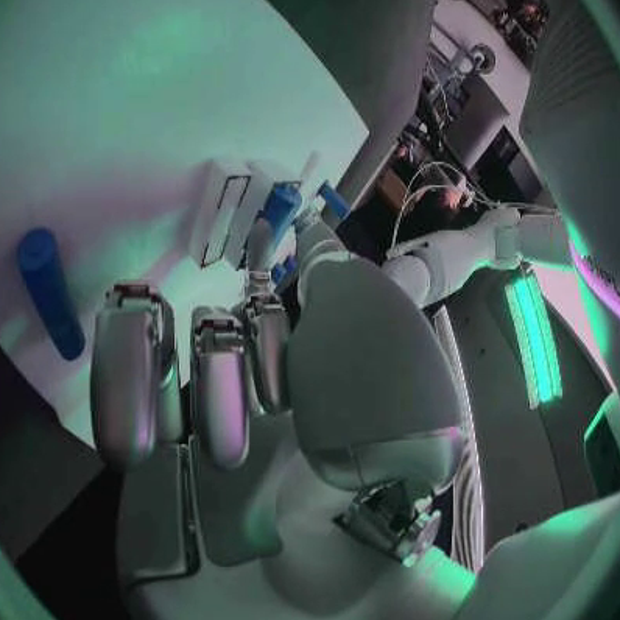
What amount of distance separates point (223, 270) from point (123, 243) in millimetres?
106

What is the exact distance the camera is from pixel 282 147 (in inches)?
5.06

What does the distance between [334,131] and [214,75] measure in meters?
0.15

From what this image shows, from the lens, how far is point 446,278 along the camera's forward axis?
1.209ft

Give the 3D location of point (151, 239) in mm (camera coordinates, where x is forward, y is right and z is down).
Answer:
(83, -79, -27)

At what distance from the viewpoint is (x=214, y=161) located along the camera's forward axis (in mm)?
88

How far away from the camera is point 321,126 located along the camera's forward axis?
0.15 m

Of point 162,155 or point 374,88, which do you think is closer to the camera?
point 162,155

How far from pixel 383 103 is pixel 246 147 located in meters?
0.26

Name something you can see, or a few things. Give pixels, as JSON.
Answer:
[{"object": "board", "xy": [114, 86]}, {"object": "cylinder", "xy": [50, 292]}]

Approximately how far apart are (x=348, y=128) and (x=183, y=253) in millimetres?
202

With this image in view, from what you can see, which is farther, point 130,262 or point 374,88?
point 374,88

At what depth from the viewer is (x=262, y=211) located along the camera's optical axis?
12.8cm

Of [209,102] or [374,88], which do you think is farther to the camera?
[374,88]

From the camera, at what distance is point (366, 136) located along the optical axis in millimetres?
271

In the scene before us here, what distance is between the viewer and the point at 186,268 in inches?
4.89

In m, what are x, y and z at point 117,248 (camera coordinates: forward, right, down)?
(0.067, -0.085, -0.020)

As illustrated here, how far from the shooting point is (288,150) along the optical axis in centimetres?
13.8
